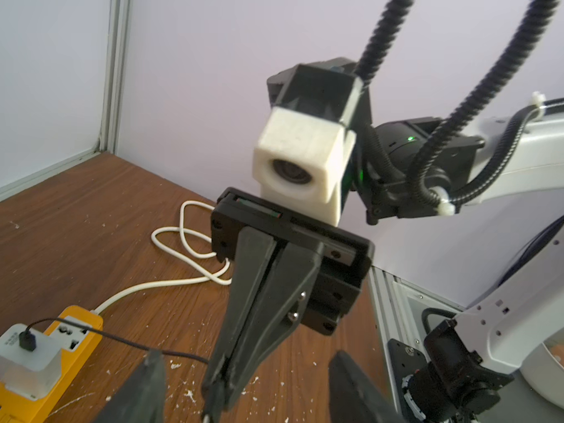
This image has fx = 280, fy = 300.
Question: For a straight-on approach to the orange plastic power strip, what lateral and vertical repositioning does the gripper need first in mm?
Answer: The move is 221 millimeters to the left and 187 millimeters down.

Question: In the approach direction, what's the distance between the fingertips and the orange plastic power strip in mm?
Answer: Roughly 85 millimeters ahead of the tips.

